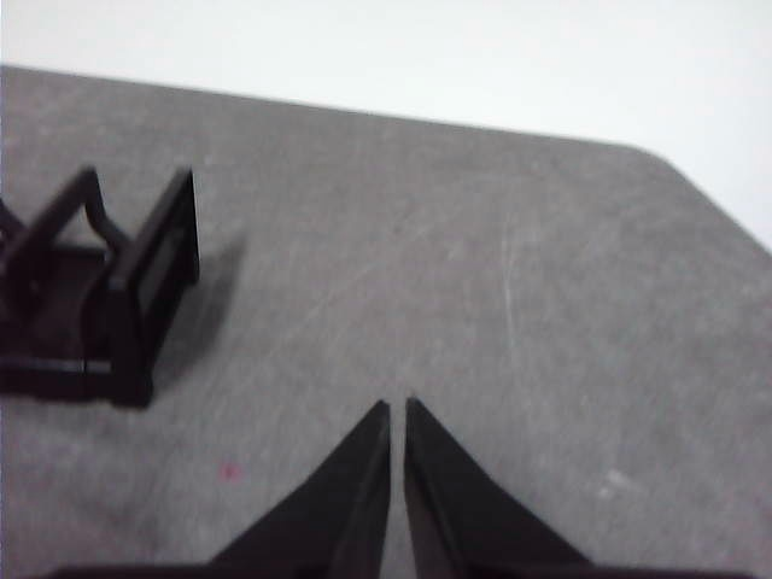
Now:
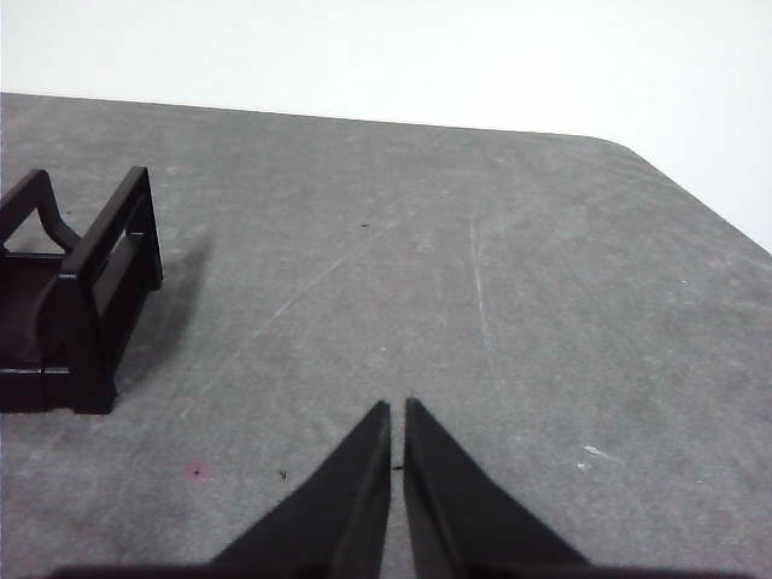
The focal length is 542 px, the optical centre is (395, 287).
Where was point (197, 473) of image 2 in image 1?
[229, 474]
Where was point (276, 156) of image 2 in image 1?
[312, 151]
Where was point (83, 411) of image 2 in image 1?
[122, 405]
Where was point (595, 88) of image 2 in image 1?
[636, 97]
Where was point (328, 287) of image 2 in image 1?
[359, 292]
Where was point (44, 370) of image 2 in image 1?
[86, 365]
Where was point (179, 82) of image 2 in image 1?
[219, 70]
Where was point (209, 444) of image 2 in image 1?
[241, 446]
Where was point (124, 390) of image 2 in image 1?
[161, 386]
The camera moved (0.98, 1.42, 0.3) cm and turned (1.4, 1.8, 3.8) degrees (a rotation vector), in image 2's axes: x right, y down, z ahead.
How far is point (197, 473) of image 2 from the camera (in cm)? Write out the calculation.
Same point in image 1: (229, 474)
Lens distortion: small
Corrected for the turn = (229, 474) rotated by (-1.4, -1.8, -3.8) degrees = (222, 502)
Shift in y = 502 - 473 = 29 px
Pixels from centre = 502 - 287 = 215 px
Depth = (focal length * move down - pixels from centre * move ahead) / shift = (542 * 1.42 - 215 * 0.3) / 29 = (769.64 - 64.5) / 29 = 705.14 / 29 = 24.3 cm
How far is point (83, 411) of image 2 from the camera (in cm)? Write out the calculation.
Same point in image 1: (122, 405)
Lens distortion: small
Corrected for the turn = (122, 405) rotated by (-1.4, -1.8, -3.8) degrees = (108, 440)
Shift in y = 440 - 411 = 29 px
Pixels from centre = 440 - 287 = 153 px
Depth = (focal length * move down - pixels from centre * move ahead) / shift = (542 * 1.42 - 153 * 0.3) / 29 = (769.64 - 45.9) / 29 = 723.74 / 29 = 25.0 cm
